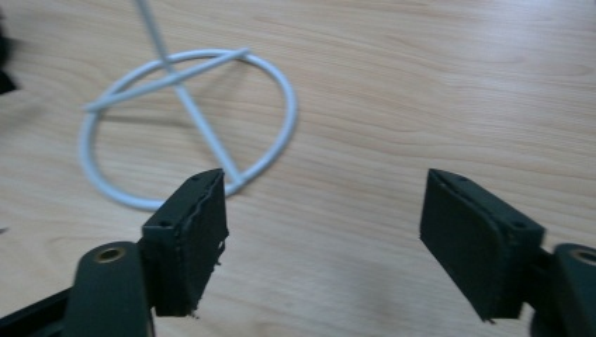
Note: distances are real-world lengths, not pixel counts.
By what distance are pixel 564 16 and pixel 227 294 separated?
322 millimetres

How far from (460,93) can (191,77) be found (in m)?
0.186

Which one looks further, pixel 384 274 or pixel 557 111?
pixel 557 111

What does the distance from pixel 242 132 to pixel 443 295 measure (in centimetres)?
13.7

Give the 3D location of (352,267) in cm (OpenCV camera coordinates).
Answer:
(2.5, 4.6, 14.0)

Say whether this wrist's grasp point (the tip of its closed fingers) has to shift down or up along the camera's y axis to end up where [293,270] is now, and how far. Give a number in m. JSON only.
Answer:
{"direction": "down", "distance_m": 0.041}

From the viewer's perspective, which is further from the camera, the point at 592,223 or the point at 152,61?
the point at 152,61

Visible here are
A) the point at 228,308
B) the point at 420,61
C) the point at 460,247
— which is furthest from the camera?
the point at 420,61

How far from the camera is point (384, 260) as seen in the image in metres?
0.141

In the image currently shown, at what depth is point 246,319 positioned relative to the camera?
0.425ft

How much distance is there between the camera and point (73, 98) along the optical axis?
0.216 metres

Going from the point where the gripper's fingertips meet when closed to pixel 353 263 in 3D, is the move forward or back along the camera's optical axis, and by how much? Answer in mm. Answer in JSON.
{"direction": "forward", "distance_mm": 28}

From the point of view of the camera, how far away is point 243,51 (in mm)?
224

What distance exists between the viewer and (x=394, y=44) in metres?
0.233

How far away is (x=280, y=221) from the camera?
155 millimetres

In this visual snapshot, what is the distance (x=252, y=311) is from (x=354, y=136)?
110mm

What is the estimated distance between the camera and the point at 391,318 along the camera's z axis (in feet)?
0.417

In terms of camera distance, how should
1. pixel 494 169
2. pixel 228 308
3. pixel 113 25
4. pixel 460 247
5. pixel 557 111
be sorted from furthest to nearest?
1. pixel 113 25
2. pixel 557 111
3. pixel 494 169
4. pixel 228 308
5. pixel 460 247

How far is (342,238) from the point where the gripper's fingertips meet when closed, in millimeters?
47

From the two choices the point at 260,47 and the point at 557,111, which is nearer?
the point at 557,111

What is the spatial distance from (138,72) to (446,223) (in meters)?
0.227

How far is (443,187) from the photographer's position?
0.283 ft

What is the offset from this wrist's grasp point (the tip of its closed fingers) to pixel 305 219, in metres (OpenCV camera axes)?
(-0.005, 0.019, 0.042)

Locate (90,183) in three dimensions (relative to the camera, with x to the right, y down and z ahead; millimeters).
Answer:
(-118, 9, 174)

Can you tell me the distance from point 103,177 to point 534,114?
26.2cm

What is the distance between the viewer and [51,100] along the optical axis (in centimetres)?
21.6

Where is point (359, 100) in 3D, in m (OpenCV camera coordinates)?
(0.040, -0.045, 0.201)
